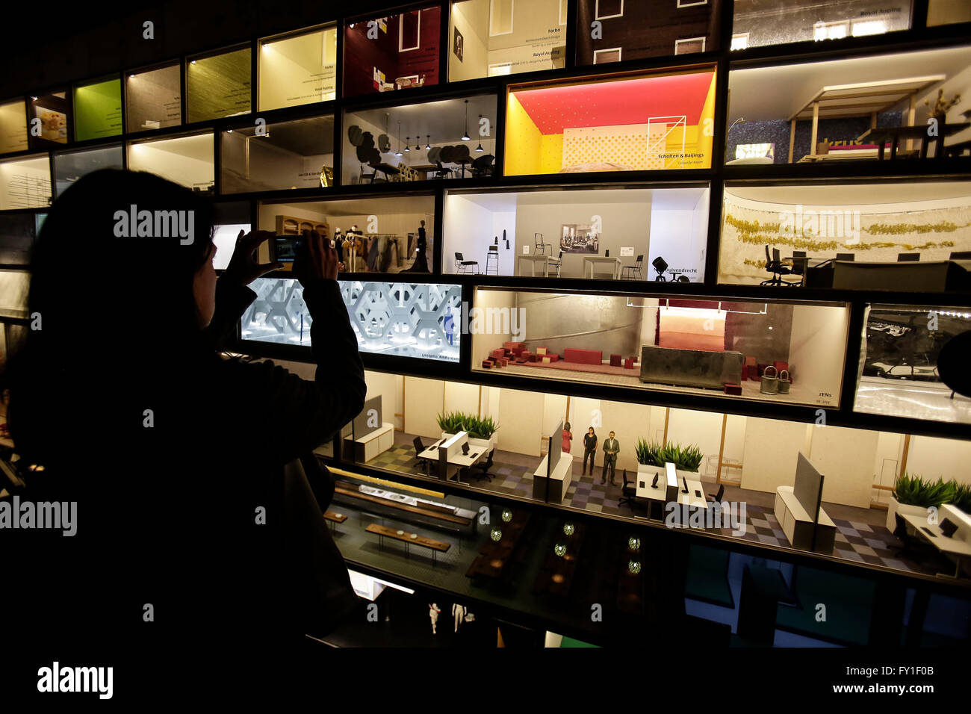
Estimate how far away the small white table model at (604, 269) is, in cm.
227.1
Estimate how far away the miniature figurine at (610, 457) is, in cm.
256.8
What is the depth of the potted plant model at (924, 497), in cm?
206.4
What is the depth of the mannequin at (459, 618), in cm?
296.7
